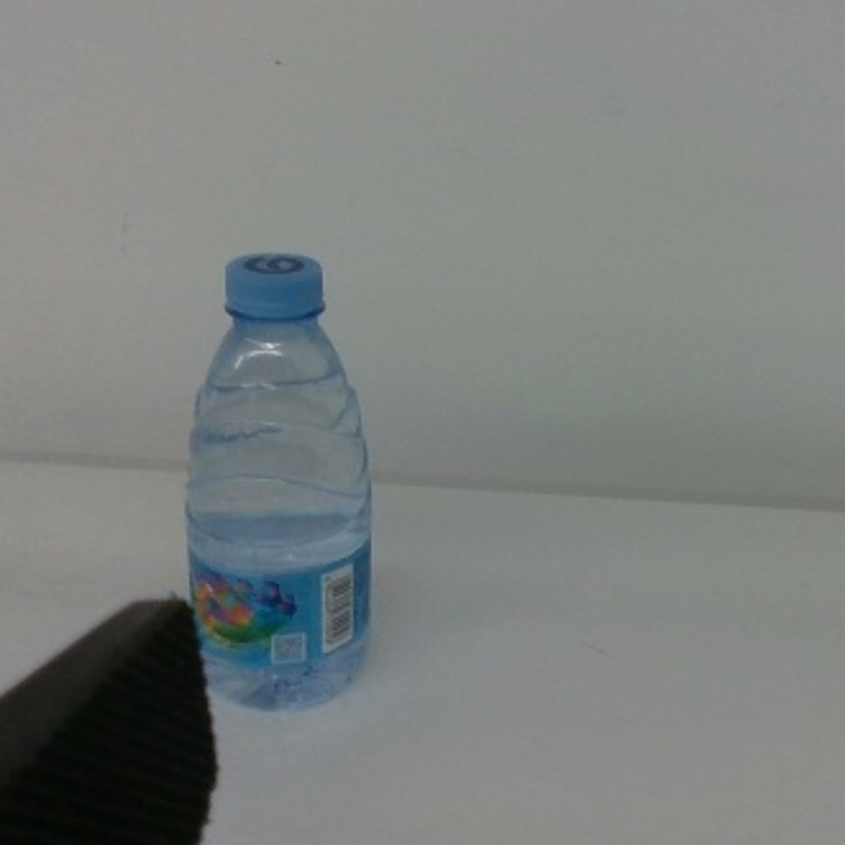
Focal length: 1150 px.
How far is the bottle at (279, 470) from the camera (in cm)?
42.3
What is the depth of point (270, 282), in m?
0.409
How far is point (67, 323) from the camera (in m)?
0.651
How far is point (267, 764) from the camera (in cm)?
40.4
